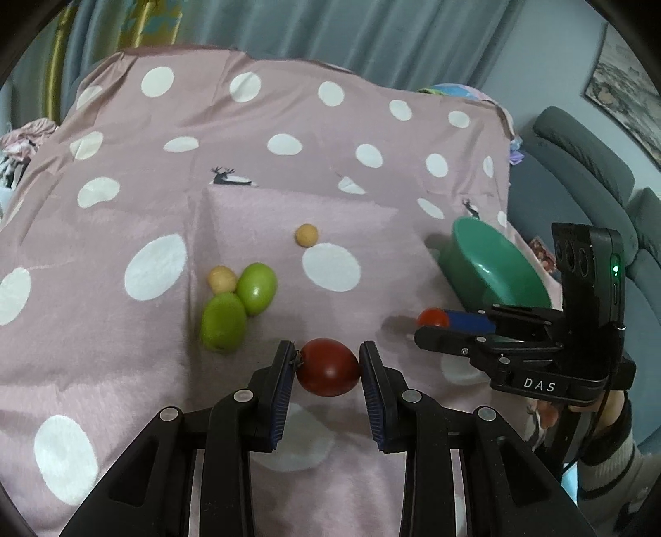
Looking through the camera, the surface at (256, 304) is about 20.1 cm away.
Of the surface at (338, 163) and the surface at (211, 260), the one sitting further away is the surface at (338, 163).
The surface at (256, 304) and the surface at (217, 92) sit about 45.4 cm from each other.
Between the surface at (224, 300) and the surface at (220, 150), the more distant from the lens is the surface at (220, 150).
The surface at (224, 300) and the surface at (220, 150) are 34.1 cm apart.
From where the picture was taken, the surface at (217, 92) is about 36.4 cm away.
